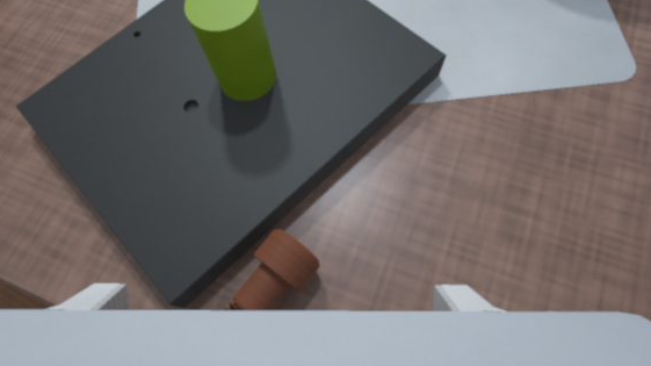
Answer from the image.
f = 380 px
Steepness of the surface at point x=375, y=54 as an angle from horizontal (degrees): 0 degrees
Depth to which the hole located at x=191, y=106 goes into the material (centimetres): 0.3 cm
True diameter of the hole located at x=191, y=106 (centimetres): 0.8 cm
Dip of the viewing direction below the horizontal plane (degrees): 67 degrees
